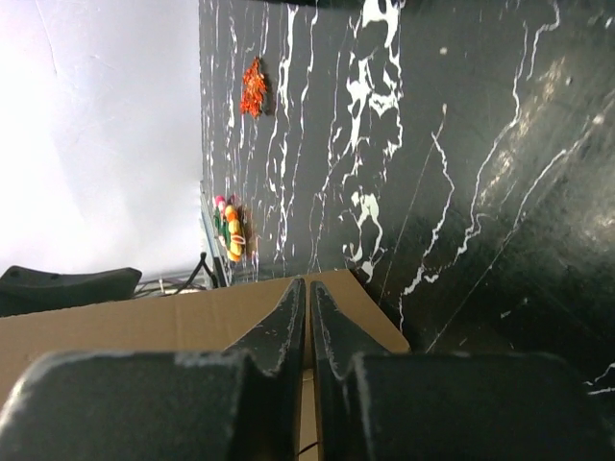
**Question:** Can you tell if point (372, 59) is closer to the camera than point (505, 257)? Answer yes or no.
**Answer:** no

**Question:** Measure point (505, 257) to point (496, 335), straight line. Measure in inches. A rough figure will do.
**Answer:** 1

**Question:** Which would the camera see as farther away: point (261, 309) or point (289, 17)?
**Answer:** point (289, 17)

**Question:** How much distance separates the camera from point (58, 34) in inches? A rough figure will do.
**Answer:** 21

**Question:** What is the distance between the camera and point (496, 335) in inches? A rough figure will do.
**Answer:** 4

**Question:** what is distance of point (601, 250) to the camera
Measure in inches. A rough figure will do.
**Answer:** 3

**Question:** what's the real distance point (289, 17) to point (372, 59)
Measure in inches. A rough figure will do.
**Answer:** 4

**Question:** If you stretched a string from point (58, 34) straight to point (261, 309), how long would it be in inches? A rough figure will do.
**Answer:** 24

